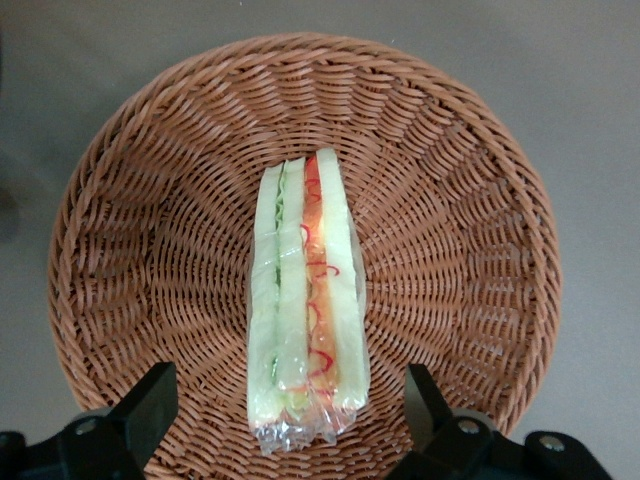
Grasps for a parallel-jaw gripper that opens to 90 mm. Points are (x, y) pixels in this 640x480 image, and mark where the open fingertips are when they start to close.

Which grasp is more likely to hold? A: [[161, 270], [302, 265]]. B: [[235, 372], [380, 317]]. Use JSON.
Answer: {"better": "B", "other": "finger_hits_object"}

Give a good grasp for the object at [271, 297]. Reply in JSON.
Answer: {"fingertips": [[232, 351], [381, 337]]}

